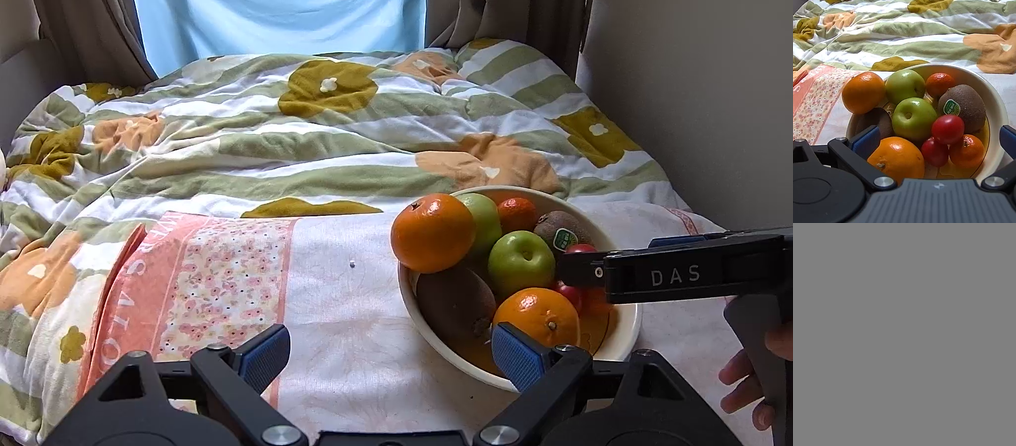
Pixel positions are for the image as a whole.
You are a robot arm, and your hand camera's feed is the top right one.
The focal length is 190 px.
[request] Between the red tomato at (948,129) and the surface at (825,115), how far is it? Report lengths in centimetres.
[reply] Around 24.6 cm.
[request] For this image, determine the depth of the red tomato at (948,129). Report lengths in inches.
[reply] Around 7.1 in.
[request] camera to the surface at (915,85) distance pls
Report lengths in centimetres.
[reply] Around 23.9 cm.
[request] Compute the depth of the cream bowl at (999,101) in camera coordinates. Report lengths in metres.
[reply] Around 0.196 m.
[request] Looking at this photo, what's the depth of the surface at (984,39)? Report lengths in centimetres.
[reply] Around 54.2 cm.
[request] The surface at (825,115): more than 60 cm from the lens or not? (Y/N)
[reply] N.
